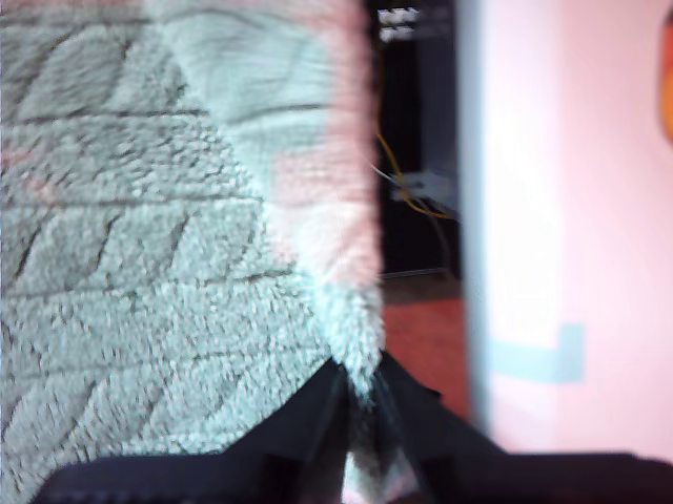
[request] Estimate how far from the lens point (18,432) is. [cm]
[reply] 12.0 cm.
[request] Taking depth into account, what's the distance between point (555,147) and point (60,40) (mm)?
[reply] 122 mm.
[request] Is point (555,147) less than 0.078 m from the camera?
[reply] No.
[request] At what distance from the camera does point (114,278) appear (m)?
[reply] 0.114 m.
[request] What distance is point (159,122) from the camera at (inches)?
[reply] 4.3 in.
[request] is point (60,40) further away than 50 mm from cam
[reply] Yes.
